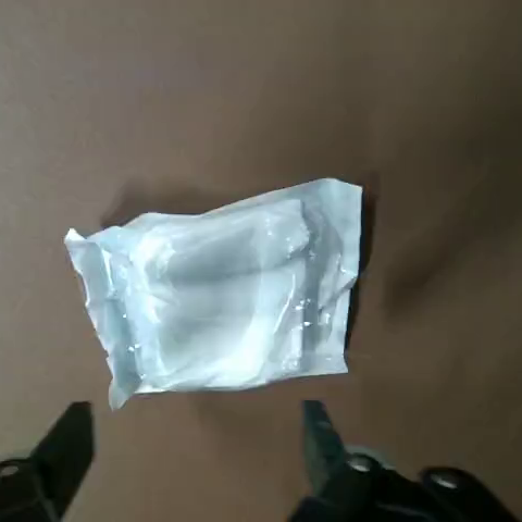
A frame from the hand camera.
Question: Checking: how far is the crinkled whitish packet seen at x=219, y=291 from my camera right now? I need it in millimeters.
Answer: 167

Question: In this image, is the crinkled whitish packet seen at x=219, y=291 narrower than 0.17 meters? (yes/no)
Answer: yes

